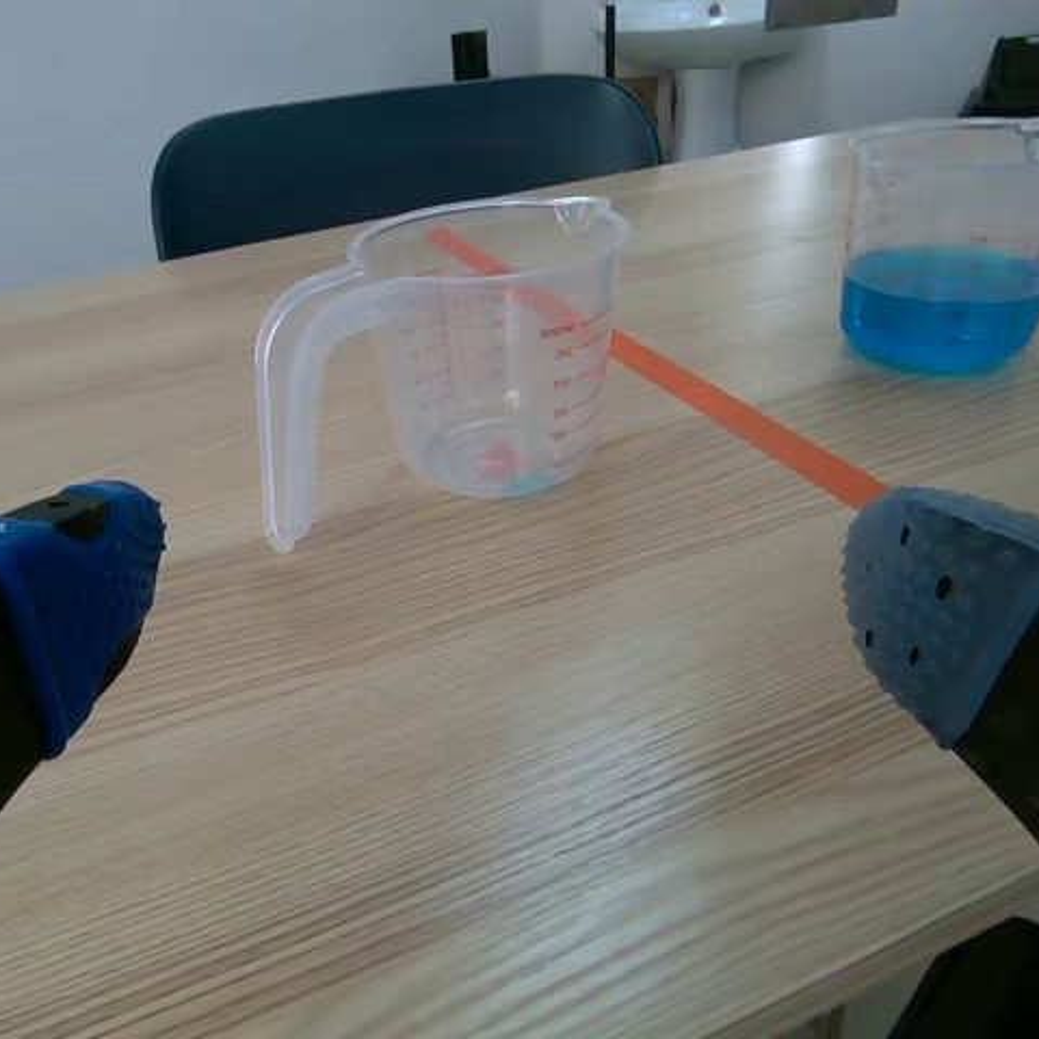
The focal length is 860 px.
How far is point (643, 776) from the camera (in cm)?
20.2
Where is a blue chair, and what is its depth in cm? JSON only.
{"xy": [397, 152], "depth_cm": 70.9}
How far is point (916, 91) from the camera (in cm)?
210.1
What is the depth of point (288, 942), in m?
0.17
